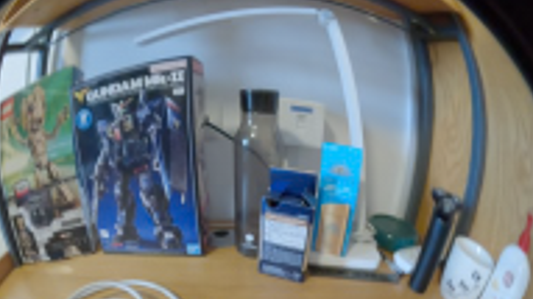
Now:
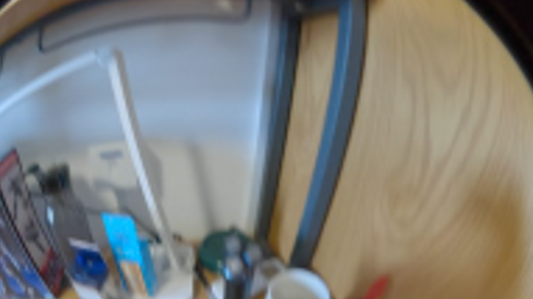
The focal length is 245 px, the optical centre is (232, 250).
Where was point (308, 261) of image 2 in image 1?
[467, 232]
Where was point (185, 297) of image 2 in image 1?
[374, 261]
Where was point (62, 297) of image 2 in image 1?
[210, 254]
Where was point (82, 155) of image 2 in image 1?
hidden
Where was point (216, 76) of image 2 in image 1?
[378, 73]
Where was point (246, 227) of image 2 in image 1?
[394, 220]
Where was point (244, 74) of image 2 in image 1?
[396, 76]
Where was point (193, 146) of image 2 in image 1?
[363, 128]
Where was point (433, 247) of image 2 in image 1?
out of view
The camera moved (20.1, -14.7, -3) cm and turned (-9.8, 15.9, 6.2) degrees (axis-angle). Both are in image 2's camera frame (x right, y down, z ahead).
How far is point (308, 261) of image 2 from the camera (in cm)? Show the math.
Same point in image 1: (467, 232)
Lens distortion: too large to triangulate
Depth by eye ≈ 39.4 cm
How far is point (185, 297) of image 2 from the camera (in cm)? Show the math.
Same point in image 1: (374, 261)
Lens distortion: too large to triangulate
Depth by eye ≈ 41.4 cm
